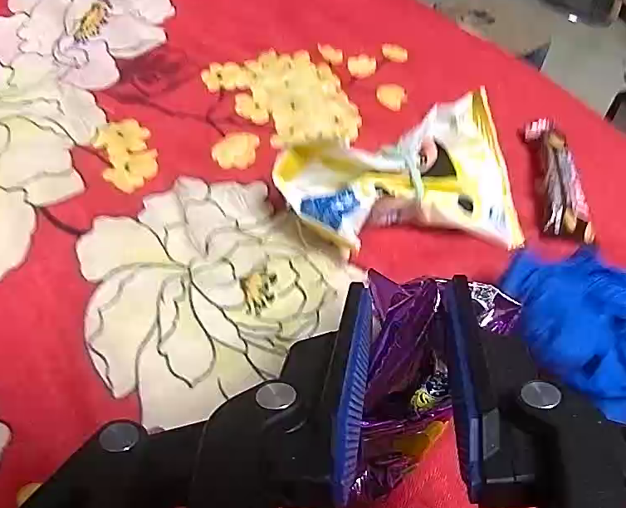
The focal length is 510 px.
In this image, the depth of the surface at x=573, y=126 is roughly 27.9 centimetres.
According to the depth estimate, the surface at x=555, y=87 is 30.6 centimetres from the camera.
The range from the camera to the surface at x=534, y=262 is 17.9 centimetres.
